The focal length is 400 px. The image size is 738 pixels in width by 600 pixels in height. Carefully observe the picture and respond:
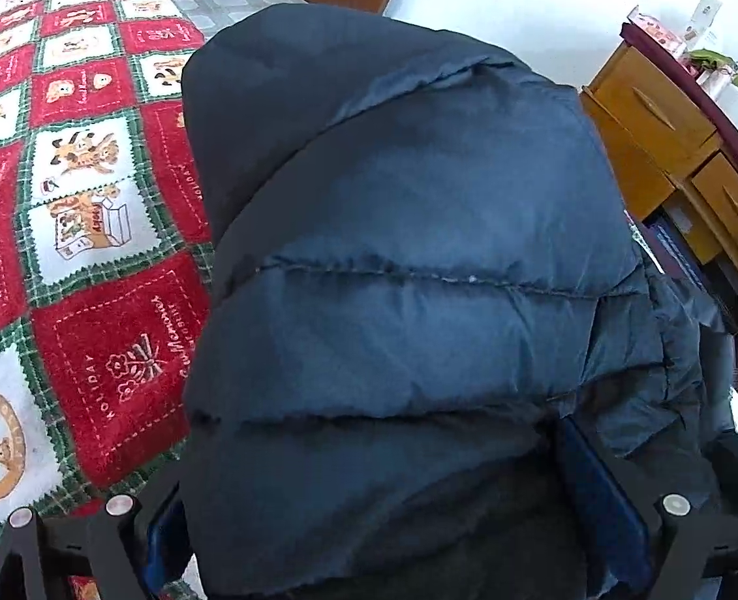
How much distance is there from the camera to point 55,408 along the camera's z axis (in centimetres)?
14.2

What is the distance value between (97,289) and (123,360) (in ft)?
0.148

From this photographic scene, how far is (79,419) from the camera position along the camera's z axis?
146 mm

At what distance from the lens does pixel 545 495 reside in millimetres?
88

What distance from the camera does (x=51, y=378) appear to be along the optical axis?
14.8 centimetres

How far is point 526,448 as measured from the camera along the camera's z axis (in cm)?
9.2

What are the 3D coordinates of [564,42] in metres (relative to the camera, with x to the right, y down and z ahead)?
(0.719, -0.977, 1.154)

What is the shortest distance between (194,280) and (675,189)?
0.932 metres

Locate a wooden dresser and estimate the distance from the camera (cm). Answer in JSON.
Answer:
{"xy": [735, 242], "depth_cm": 59.7}

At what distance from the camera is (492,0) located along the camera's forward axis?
1287 mm

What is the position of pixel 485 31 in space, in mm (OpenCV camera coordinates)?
(478, -1153, 1391)

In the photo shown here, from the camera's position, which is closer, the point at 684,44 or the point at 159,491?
the point at 159,491

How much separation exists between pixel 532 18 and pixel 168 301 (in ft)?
5.487

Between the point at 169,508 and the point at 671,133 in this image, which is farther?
the point at 671,133

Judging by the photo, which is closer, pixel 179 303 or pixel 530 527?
pixel 530 527

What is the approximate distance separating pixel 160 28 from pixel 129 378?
401 millimetres

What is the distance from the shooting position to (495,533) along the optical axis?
8.0 centimetres

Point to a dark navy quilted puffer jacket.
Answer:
(408,275)

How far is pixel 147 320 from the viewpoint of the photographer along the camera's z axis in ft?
0.608
